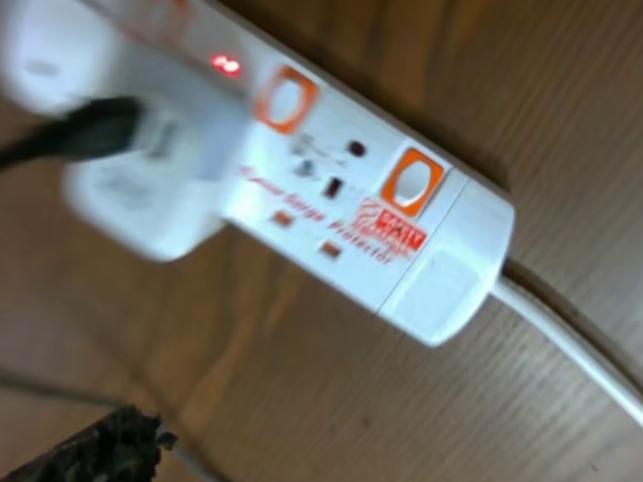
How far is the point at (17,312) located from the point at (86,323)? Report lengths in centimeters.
The 3D distance between the point at (17,312) and the point at (86,323) comes to 4.3cm.

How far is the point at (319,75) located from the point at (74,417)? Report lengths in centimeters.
The 3D distance between the point at (319,75) and the point at (74,417) comes to 25.5cm.

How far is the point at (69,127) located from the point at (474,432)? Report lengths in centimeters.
The 3D distance between the point at (69,127) and the point at (474,432) comes to 21.0cm.

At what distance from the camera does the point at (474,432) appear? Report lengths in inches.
The point at (474,432) is at a depth of 9.4in.

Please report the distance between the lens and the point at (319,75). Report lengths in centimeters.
The point at (319,75) appears at a camera distance of 18.7cm.

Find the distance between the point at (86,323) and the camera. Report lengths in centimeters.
The camera is separated from the point at (86,323) by 28.7cm.

